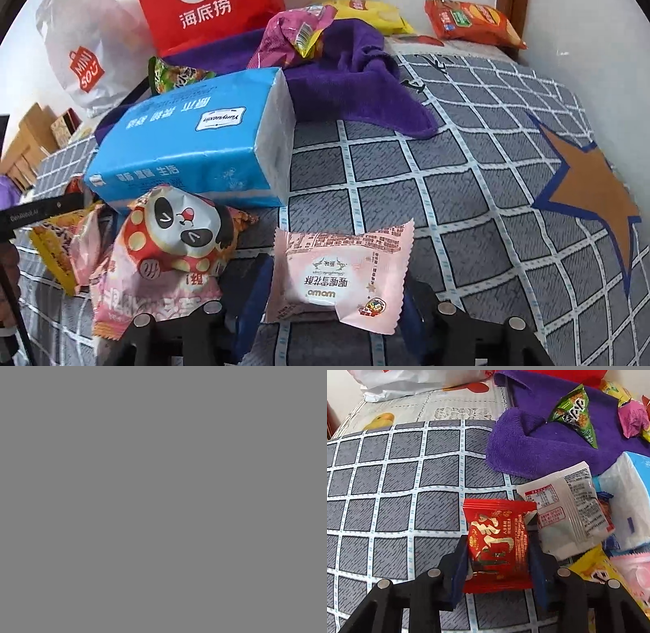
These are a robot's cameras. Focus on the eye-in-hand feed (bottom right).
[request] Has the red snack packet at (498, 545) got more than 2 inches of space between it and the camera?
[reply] Yes
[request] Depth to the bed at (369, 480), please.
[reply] About 14.8 centimeters
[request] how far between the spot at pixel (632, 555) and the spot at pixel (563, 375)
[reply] About 31.7 centimeters
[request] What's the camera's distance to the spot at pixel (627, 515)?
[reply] About 11.9 centimeters
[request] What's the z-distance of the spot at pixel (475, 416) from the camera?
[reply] About 20.8 centimeters
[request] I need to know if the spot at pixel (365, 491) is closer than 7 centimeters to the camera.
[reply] No
